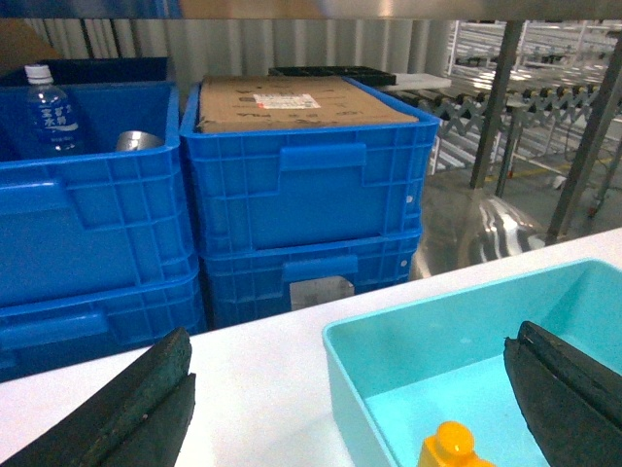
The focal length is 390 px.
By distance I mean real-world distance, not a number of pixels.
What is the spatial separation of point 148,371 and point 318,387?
13.02 inches

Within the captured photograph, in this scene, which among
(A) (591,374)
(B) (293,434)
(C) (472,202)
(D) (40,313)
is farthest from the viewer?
(C) (472,202)

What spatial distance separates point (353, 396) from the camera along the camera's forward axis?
0.845 feet

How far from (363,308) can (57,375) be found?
0.34 meters

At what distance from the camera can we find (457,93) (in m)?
1.60

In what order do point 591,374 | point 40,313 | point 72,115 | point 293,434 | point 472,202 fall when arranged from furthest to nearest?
1. point 472,202
2. point 72,115
3. point 40,313
4. point 293,434
5. point 591,374

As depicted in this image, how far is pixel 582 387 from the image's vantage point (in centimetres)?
7.8

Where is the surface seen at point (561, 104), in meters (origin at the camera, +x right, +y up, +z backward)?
(1.101, 0.641, -1.790)

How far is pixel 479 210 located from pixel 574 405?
134.3 cm

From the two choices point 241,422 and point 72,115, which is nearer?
point 241,422

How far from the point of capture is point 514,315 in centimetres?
39.5

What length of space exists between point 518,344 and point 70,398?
0.42 m

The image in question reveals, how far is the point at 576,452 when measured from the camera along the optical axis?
80mm

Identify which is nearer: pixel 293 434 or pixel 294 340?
pixel 293 434

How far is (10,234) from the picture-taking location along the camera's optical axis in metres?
0.38

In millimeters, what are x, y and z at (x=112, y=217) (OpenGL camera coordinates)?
(-212, 27, -399)

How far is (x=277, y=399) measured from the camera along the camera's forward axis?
14.93 inches

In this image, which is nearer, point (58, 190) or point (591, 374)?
point (591, 374)

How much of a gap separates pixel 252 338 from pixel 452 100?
56.69 inches

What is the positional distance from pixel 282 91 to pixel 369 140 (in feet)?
0.97

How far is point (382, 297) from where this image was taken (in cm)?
51.2

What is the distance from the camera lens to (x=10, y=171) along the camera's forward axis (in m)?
0.35

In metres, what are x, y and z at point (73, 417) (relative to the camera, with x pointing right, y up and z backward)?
(-0.046, -0.032, -0.073)
